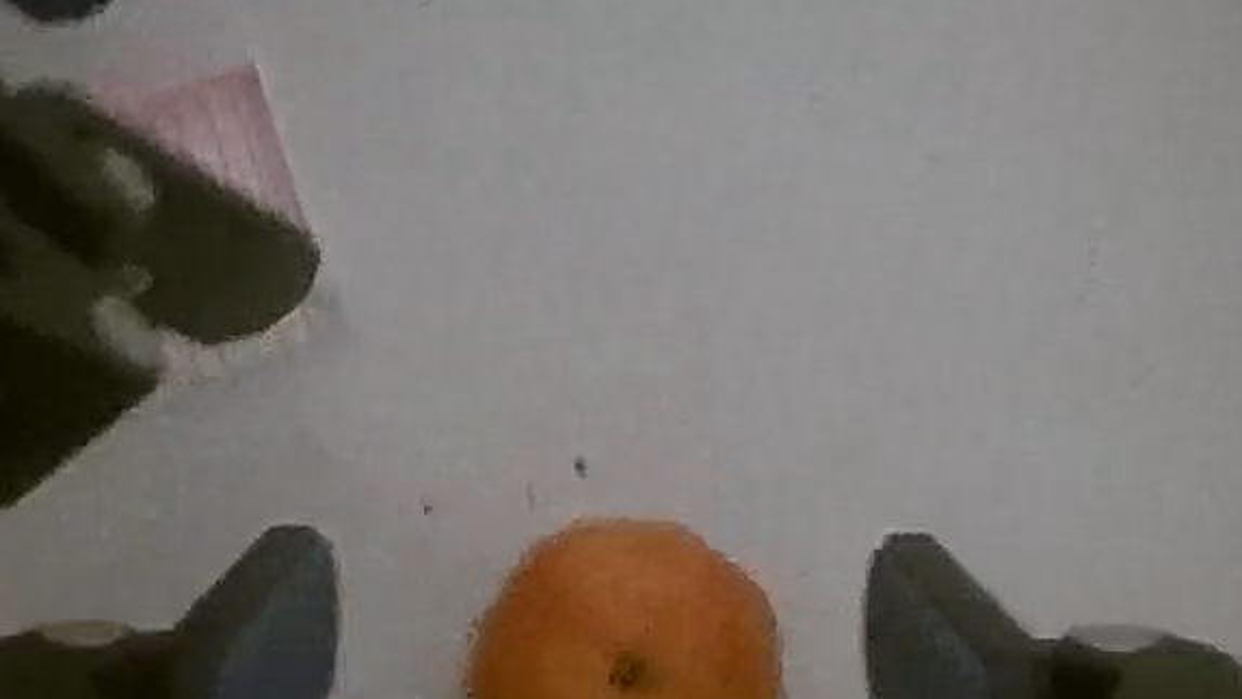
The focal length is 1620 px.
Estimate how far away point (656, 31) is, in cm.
23.3
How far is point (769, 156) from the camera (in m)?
0.23
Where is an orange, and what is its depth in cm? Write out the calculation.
Position in the image: (622, 663)
Edges: (468, 677), (780, 677)
Span in the image = 780 - 468 = 312 px
True span: about 3.4 cm
Distance = focal length * true span / span in the image = 1620 * 3.4 / 312 = 17.7 cm
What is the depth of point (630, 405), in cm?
21.0
